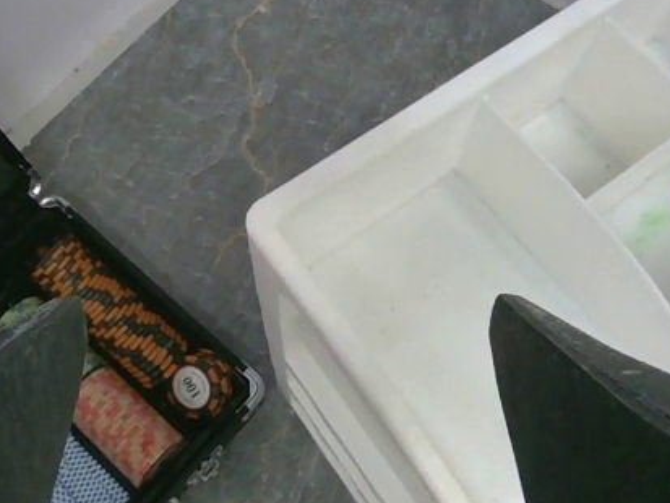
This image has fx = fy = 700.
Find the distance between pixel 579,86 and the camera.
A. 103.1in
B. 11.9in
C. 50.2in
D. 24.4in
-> B
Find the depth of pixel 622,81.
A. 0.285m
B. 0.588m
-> A
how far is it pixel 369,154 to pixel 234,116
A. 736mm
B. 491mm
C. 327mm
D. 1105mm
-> C
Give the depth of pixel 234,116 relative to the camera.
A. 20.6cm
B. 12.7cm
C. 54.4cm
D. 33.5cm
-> C
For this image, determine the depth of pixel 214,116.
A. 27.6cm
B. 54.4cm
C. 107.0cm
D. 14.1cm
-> B
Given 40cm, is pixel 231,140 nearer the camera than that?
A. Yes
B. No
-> B
